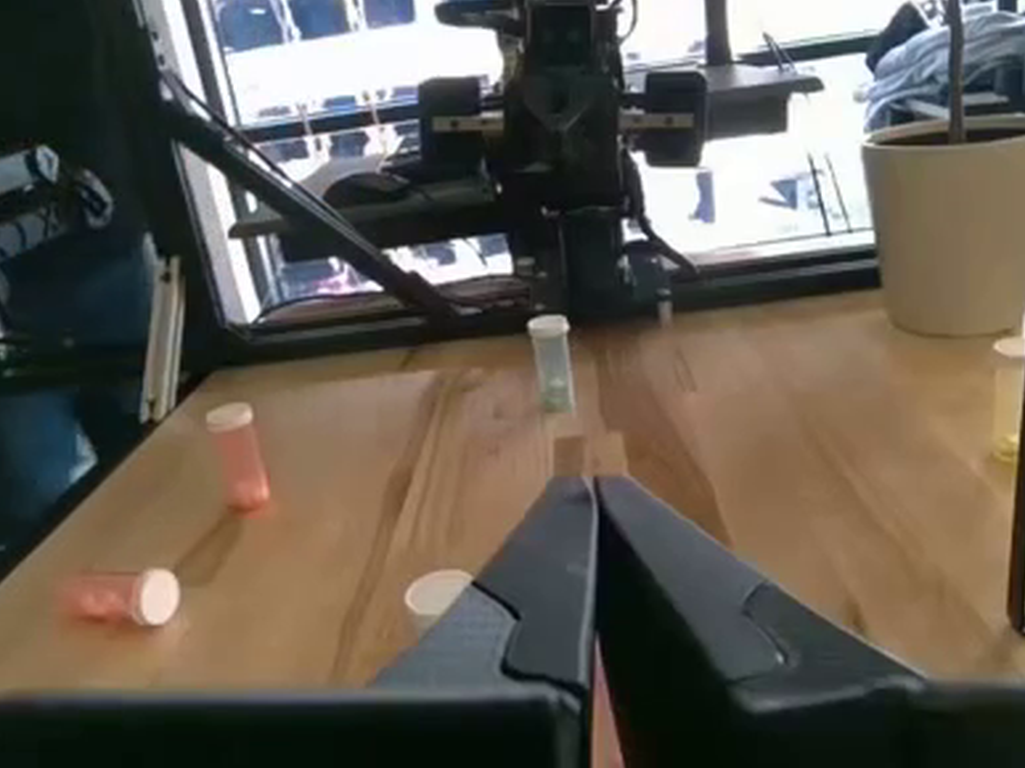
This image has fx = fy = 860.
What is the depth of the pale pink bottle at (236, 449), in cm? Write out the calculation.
True span ≈ 6.5 cm
Opposite edges: (228, 406), (249, 510)
Span in the image = √((249 - 228)² + (510 - 406)²) = 106 px
Depth = focal length · true span / span in the image = 860 · 6.5 / 106 = 52.7 cm
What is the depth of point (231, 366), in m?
0.784
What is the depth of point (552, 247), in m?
0.758
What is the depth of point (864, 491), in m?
0.444
